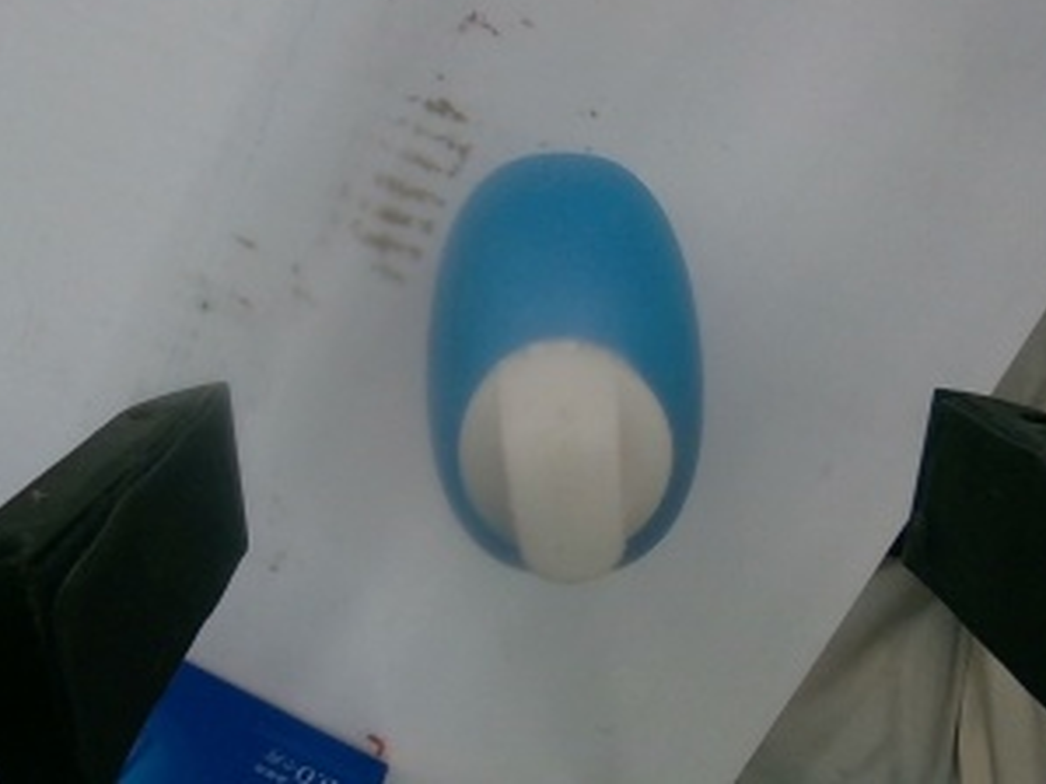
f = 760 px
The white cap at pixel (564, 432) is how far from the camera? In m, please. Somewhere near 0.110 m.
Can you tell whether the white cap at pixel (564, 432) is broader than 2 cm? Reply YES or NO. YES
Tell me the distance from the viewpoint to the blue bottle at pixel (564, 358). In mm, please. Roughly 117 mm from the viewpoint.
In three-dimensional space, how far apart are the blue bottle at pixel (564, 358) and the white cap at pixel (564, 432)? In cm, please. It comes to 1.3 cm.
